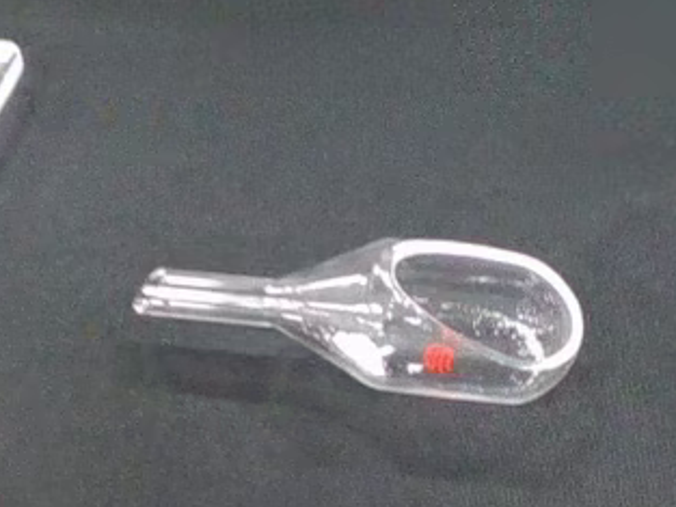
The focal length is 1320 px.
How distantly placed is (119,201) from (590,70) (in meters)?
0.14

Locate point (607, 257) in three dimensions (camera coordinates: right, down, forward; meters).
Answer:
(0.069, 0.001, 0.337)

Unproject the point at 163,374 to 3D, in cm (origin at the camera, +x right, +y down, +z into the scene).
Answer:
(-4.3, 3.0, 32.0)

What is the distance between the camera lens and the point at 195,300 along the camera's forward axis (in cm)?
32.7

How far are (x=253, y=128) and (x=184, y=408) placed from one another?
0.320 feet

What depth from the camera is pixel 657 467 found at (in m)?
0.30

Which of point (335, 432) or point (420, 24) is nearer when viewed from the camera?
point (335, 432)

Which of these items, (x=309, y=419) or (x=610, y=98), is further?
(x=610, y=98)

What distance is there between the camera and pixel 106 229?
35.3 centimetres

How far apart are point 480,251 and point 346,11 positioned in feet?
0.41

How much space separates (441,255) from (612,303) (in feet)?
0.16

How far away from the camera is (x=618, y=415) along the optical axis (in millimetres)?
305

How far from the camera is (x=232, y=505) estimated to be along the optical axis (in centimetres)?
29.4

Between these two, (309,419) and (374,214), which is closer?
(309,419)

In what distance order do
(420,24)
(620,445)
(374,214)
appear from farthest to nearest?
(420,24) > (374,214) > (620,445)

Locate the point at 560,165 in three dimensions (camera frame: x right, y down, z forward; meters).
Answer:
(0.060, -0.024, 0.360)

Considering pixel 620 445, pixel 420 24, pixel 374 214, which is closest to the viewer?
pixel 620 445

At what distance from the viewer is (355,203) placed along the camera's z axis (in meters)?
0.35

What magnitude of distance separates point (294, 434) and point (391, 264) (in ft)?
0.15

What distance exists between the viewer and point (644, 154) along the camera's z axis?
0.36m

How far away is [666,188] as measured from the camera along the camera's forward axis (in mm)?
352

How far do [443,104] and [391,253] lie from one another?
8.2cm

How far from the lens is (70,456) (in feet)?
1.00
